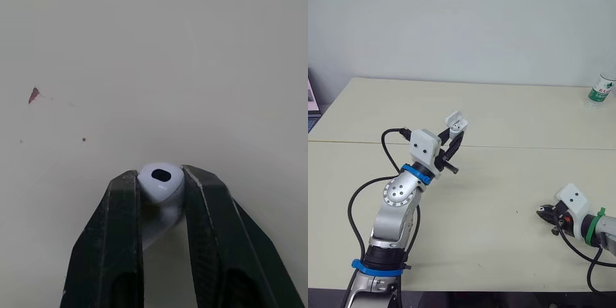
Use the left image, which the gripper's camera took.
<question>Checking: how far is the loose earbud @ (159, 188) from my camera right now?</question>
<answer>The camera is 8.9 cm from the loose earbud @ (159, 188).</answer>
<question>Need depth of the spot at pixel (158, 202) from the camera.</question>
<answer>It's roughly 9.0 cm from the lens.</answer>
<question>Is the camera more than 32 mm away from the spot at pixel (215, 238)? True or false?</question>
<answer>True.</answer>
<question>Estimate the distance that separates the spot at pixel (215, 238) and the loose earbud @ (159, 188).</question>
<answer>About 2.8 cm.</answer>
